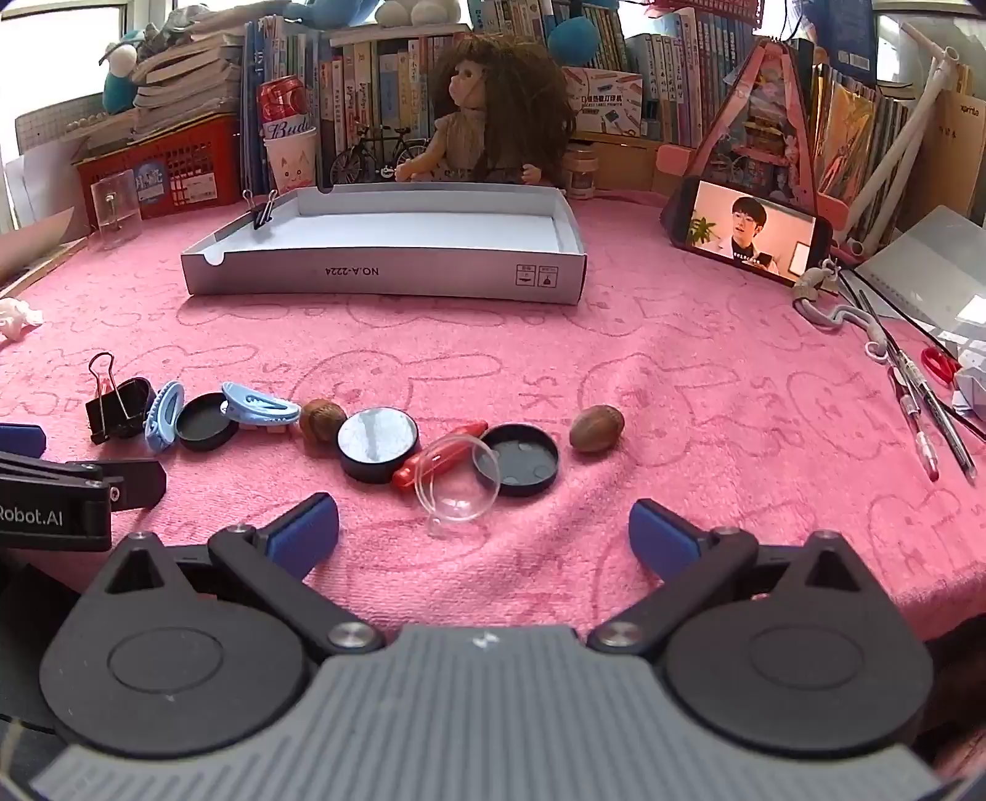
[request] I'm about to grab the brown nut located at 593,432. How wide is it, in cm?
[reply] 2.2
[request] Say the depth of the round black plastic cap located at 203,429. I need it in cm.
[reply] 18.5
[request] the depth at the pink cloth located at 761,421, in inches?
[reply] 8.1
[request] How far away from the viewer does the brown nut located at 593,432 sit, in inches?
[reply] 7.1
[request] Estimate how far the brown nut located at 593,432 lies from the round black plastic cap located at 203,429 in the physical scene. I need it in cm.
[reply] 17.5
